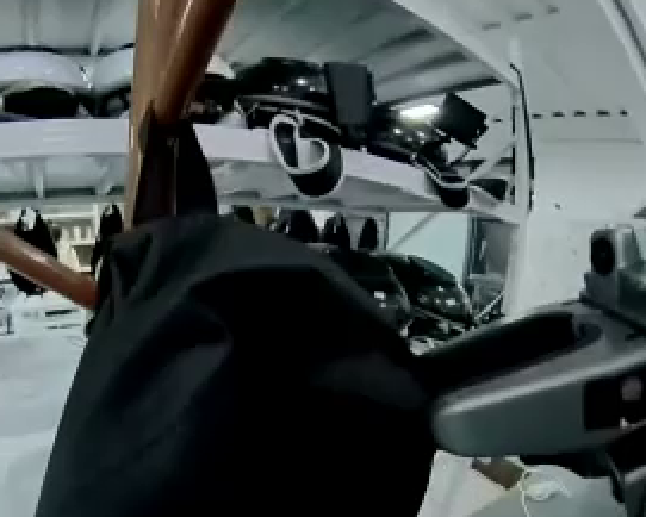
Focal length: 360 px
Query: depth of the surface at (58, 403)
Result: 430 mm.
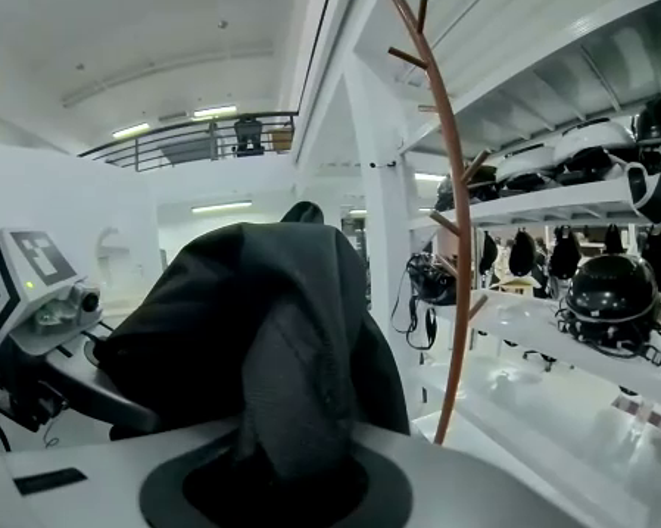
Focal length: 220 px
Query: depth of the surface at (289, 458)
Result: 59 mm.
